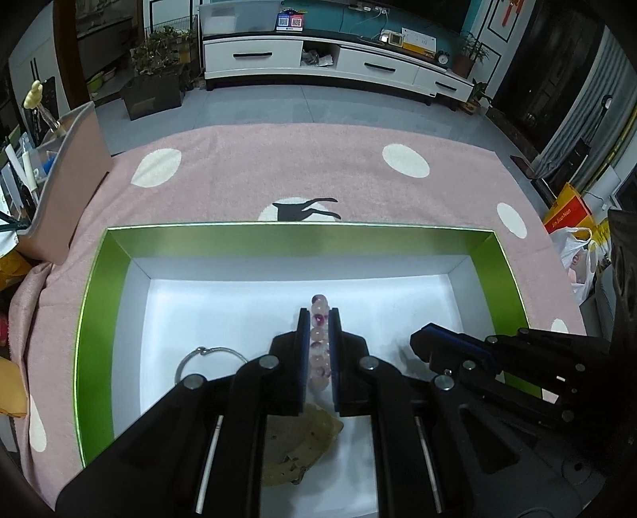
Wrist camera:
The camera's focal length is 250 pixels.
* **range the surface at (212, 75) to the surface at (448, 253) (mm):** 1640
* **distance from camera to the surface at (220, 166) (mm):** 245
* **nearer item, the surface at (118, 342) vs the surface at (173, 343):** surface at (118, 342)
